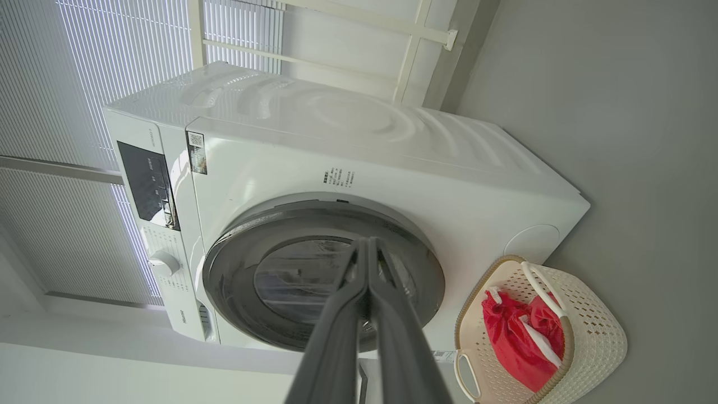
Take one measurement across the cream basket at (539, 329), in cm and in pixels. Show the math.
Actual size: about 32.0 cm
Edges: (455, 329), (622, 329)
Size in the image = 622 - 455 = 167 px
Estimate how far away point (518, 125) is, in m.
0.77
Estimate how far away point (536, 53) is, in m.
0.74
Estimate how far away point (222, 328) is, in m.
0.72
